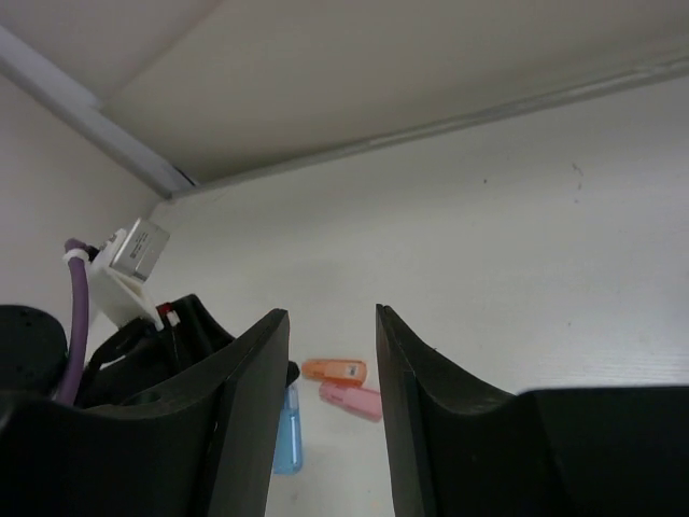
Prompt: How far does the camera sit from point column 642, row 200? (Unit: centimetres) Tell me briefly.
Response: Point column 642, row 200 sits 44.6 centimetres from the camera.

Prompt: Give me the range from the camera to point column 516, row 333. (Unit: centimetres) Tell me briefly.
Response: Point column 516, row 333 appears at a camera distance of 43.0 centimetres.

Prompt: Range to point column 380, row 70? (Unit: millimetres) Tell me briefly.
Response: The distance from the camera to point column 380, row 70 is 616 millimetres.

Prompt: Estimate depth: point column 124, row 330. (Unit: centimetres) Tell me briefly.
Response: The camera sees point column 124, row 330 at a depth of 28.0 centimetres.

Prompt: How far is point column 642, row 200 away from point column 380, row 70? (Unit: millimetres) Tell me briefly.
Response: A string stretched from point column 642, row 200 to point column 380, row 70 would measure 379 millimetres.

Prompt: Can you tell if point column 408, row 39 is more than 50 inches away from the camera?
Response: No

